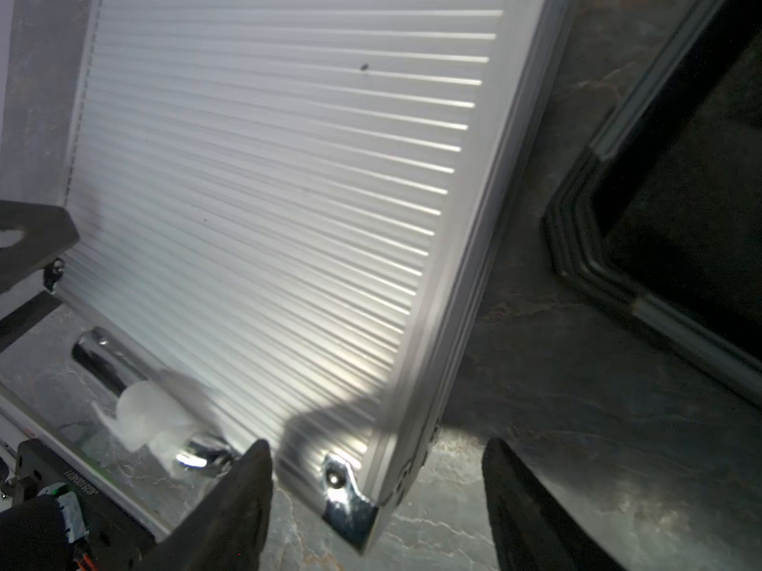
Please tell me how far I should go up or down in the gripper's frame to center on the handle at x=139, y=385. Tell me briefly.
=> Around 0.003 m up, I think.
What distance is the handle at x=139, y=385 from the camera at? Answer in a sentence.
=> That's 0.117 m.
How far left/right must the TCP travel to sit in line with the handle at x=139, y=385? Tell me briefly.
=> 0.087 m to the left or so.
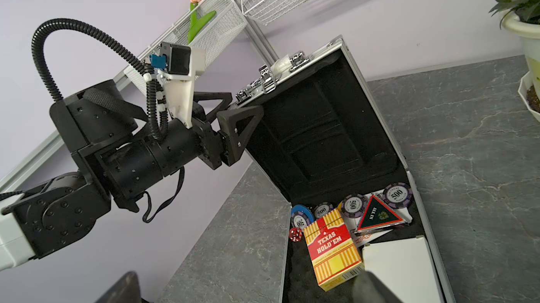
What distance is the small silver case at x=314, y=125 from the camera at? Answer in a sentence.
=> That's 0.346 m.
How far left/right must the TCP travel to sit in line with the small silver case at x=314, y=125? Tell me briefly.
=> 0.089 m to the right or so.
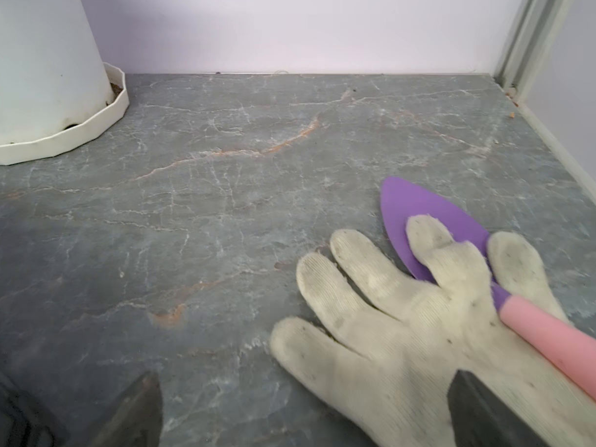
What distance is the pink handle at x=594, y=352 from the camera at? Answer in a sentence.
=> That's 0.154 m.
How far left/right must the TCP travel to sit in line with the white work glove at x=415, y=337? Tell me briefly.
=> 0.056 m to the right or so.
